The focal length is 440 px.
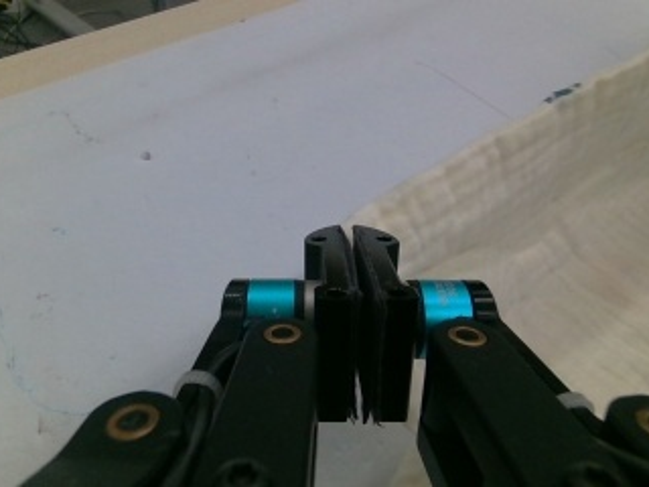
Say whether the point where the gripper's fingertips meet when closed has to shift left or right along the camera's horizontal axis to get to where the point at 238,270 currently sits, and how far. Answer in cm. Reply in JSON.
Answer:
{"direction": "left", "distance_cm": 4.3}

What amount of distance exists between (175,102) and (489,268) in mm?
198

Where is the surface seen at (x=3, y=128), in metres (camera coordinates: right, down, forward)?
(-0.179, -0.064, 0.236)

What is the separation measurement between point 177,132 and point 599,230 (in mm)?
227

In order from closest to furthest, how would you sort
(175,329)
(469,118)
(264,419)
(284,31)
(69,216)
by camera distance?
(264,419), (175,329), (69,216), (469,118), (284,31)

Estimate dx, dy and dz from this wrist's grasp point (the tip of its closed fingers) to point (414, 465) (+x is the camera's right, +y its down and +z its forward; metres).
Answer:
(0.027, 0.070, 0.040)

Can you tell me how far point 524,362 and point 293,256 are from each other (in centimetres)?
14.3

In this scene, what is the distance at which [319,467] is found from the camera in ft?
0.494

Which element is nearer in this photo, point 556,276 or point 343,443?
point 343,443

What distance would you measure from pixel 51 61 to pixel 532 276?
0.312 meters

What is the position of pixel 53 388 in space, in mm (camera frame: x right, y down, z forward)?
(-101, 54, 158)

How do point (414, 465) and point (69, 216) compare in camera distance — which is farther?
point (69, 216)

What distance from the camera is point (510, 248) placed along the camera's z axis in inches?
8.13

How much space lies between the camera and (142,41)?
297 millimetres

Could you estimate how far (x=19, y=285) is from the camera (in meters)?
0.181

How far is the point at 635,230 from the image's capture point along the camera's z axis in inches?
8.93

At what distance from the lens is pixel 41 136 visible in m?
0.234

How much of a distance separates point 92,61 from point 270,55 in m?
0.117

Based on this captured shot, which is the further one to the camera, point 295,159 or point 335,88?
point 335,88

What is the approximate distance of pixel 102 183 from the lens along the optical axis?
8.58 inches

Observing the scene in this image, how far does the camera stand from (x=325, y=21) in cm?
32.7

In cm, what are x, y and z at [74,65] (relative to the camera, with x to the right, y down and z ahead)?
(-16.2, -11.4, 27.5)

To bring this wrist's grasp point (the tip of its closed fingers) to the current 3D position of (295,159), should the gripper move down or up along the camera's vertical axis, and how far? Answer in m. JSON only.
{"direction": "up", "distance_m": 0.053}

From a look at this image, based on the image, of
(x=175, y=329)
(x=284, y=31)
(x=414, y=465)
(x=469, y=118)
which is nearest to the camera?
(x=414, y=465)

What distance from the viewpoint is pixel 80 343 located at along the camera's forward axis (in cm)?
16.9

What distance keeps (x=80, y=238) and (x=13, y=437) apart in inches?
3.39

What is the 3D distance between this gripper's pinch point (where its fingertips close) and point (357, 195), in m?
0.117
